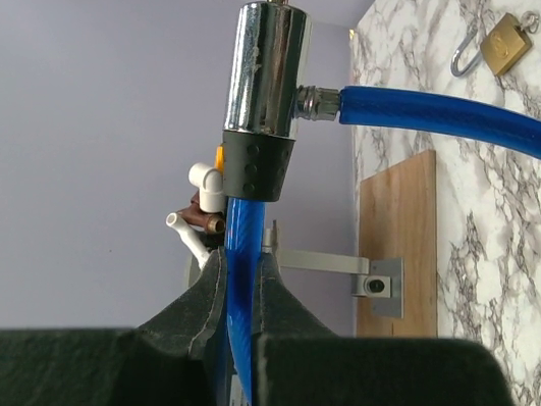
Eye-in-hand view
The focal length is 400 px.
The distance from pixel 303,151 to the metal bracket at 392,288 is 376 mm.
The straight-line distance between pixel 33,156 and the brass padlock at 504,46 is 784 mm.
Between pixel 431,111 and pixel 191,44, the distance is 855 mm.
Pixel 381,313 sits 705 mm from the camera.
Looking through the camera, the metal bracket at 392,288 is about 678 mm away.
Of the brass padlock at 504,46 and pixel 191,44, the lower depth value goes to the brass padlock at 504,46.
